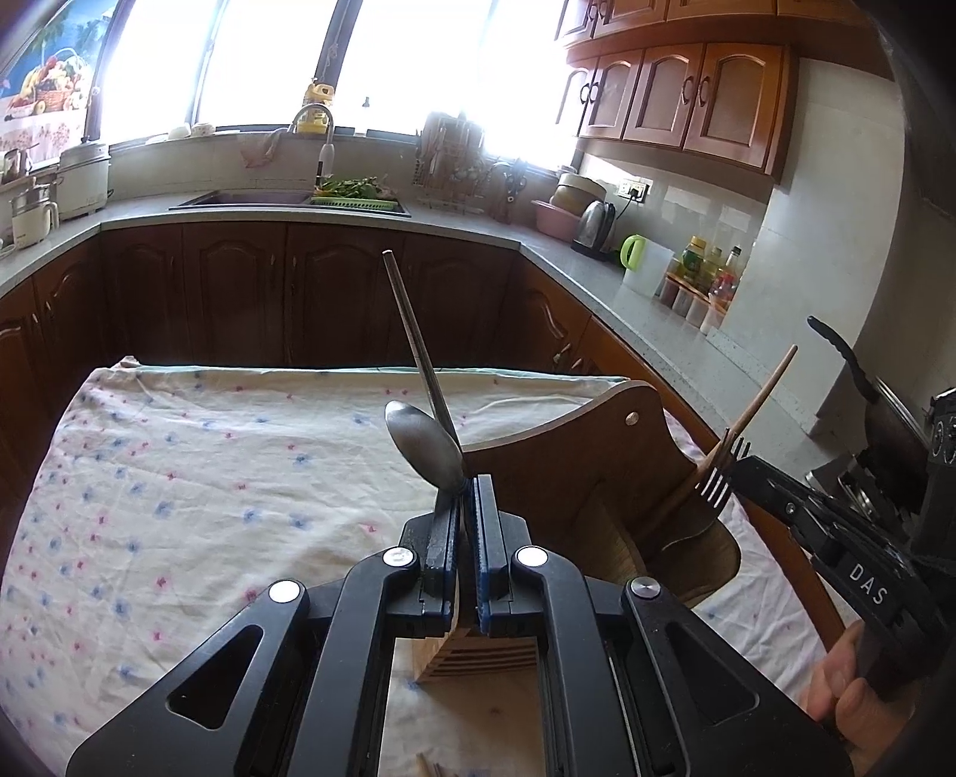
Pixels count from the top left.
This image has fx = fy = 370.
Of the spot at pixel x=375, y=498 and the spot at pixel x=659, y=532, the spot at pixel x=659, y=532 is higher.
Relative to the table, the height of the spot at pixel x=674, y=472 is 14.0 cm.
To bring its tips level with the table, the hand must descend 14.0 cm.
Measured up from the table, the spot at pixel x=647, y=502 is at 12.1 cm.
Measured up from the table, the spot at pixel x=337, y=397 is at 0.0 cm.
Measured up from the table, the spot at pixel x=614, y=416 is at 16.7 cm.
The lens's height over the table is 24.2 cm.
